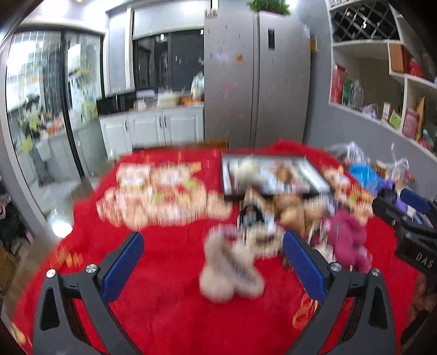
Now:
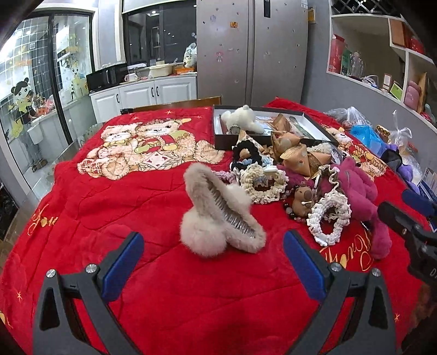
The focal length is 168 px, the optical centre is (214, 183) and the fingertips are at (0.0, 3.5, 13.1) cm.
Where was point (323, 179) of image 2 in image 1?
[315, 237]
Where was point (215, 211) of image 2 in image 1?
[226, 270]
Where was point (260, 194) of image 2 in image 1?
[262, 251]
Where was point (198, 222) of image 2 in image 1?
[214, 277]
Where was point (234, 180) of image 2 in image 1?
[241, 238]
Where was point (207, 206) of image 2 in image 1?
[221, 267]
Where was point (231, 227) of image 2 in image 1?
[237, 280]
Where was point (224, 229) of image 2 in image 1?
[232, 282]
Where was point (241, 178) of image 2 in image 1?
[246, 237]
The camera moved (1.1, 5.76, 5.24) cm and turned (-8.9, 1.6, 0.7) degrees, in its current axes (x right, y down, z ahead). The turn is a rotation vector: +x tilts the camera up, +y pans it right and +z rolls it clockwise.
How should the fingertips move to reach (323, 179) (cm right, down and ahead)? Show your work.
Same point in image 1: (315, 237)
Lens distortion: too large to triangulate
Depth: about 21.7 cm
Right of the camera: about 16.6 cm
Down from the camera: about -0.5 cm
From the fingertips = (right, down, depth) - fingertips = (16.6, -0.5, 21.7) - (0.0, 3.5, 13.1) = (16.6, -4.0, 8.6) cm
Between the fingers? no
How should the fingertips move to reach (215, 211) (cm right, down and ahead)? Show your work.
Same point in image 1: (226, 270)
Lens distortion: too large to triangulate
Depth: about 16.5 cm
Right of the camera = (x - centre x) * depth / focal length = (215 - 214) * 16.5 / 168 = 0.1 cm
Down from the camera = (y - centre y) * depth / focal length = (211 - 183) * 16.5 / 168 = 2.8 cm
From the fingertips = (right, down, depth) - fingertips = (0.1, 2.8, 16.5) - (0.0, 3.5, 13.1) = (0.1, -0.7, 3.4) cm
Between the fingers? no
